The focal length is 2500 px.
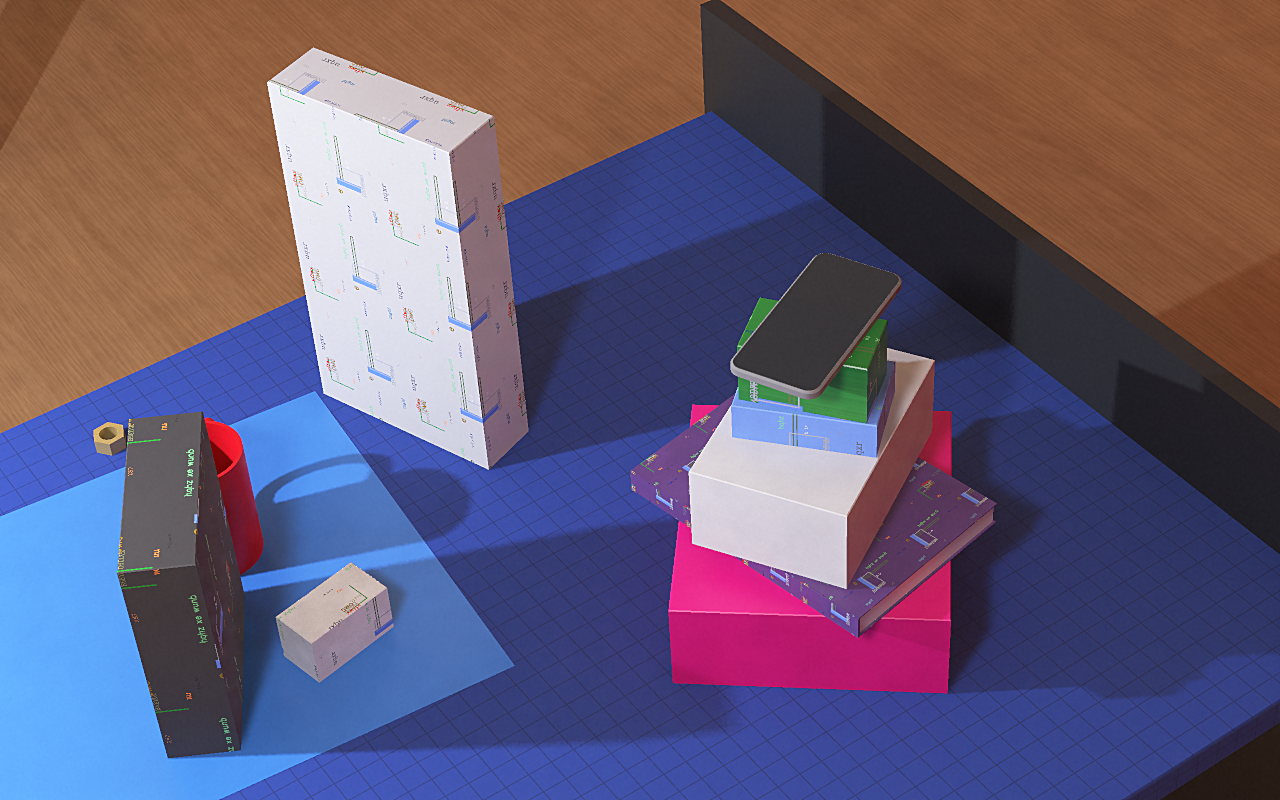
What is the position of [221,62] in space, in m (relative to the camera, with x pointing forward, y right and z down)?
(3.710, -0.621, -0.501)

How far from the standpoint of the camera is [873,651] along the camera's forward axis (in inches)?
74.53

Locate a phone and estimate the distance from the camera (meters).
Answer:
[816, 326], 1.824 meters

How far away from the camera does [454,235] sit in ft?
6.434

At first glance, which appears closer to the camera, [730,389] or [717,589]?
[717,589]

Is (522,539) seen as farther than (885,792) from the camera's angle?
Yes

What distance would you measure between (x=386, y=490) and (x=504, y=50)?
168.7cm

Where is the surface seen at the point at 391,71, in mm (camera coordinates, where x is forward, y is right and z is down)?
(3670, -365, -482)

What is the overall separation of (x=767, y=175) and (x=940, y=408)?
0.368m

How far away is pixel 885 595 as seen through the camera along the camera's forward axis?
1.856 meters

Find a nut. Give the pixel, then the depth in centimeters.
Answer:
[112, 443], 215.8 centimeters

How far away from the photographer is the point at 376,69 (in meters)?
3.675

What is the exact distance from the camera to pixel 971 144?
3466mm

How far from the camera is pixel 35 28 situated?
149.73 inches

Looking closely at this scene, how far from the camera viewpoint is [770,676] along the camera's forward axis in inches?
75.71

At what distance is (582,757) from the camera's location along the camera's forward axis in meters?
1.890

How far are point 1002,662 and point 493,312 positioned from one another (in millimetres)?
497

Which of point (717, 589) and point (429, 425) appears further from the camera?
point (429, 425)

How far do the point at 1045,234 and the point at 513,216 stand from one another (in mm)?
1135
